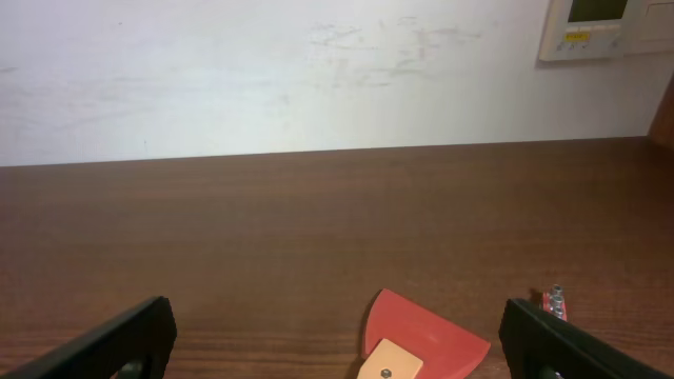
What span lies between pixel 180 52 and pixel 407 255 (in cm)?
48.1

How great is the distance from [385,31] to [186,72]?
33.6cm

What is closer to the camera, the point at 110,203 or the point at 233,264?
the point at 233,264

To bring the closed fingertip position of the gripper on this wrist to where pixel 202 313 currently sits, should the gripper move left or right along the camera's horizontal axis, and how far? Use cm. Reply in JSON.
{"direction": "left", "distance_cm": 12.1}

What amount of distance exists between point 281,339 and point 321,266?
9.3 centimetres

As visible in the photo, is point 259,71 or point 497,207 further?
point 259,71

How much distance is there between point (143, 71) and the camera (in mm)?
570

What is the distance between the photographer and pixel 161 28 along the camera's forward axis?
0.540 m

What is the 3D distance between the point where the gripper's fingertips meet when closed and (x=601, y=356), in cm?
5.9

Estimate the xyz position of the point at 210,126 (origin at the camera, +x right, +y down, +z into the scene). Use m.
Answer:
(-0.223, -0.111, 0.615)

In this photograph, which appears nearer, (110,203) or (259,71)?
(110,203)

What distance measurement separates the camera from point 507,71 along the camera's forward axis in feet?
1.857

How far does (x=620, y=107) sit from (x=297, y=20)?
0.576 meters

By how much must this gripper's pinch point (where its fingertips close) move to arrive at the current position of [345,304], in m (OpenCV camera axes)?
(0.011, 0.072, 0.219)

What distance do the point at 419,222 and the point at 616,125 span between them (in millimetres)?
469

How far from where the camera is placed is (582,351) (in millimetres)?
64

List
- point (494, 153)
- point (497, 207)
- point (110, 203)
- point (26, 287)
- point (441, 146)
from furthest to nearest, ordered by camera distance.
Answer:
point (441, 146) → point (494, 153) → point (110, 203) → point (497, 207) → point (26, 287)

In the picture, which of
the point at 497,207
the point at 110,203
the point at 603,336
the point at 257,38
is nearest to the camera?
the point at 603,336

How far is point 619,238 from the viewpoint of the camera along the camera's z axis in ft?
1.232

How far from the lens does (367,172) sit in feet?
1.806

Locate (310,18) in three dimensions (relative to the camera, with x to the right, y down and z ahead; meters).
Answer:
(-0.037, -0.268, 0.536)

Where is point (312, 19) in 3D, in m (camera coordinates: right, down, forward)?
(-0.034, -0.267, 0.537)

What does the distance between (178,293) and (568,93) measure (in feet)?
2.178

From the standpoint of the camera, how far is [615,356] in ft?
0.203

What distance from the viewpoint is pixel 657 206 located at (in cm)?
42.4

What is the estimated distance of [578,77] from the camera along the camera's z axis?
1.865 ft

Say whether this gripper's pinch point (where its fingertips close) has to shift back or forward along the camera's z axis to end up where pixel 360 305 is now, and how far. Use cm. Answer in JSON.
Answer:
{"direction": "forward", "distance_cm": 21.7}
